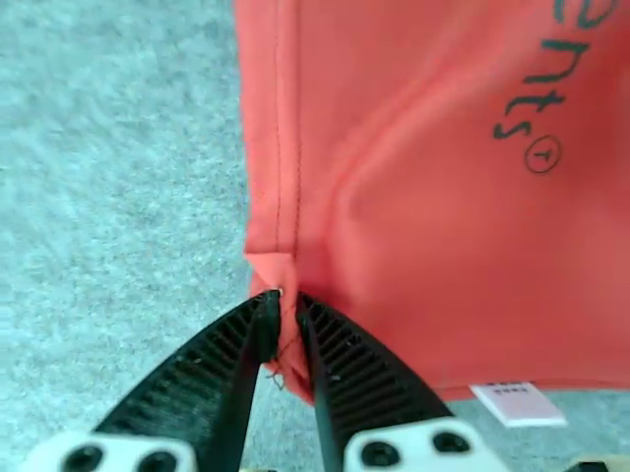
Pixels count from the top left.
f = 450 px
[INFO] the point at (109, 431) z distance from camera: 79 mm.
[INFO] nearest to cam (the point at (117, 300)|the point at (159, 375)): The point at (159, 375).
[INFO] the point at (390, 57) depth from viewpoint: 118 mm.
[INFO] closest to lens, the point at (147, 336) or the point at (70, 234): The point at (70, 234).
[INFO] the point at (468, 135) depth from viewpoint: 129 mm.
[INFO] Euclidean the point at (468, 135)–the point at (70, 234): 141 mm.
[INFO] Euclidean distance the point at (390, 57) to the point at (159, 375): 96 mm.
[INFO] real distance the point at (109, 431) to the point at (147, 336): 122 mm.
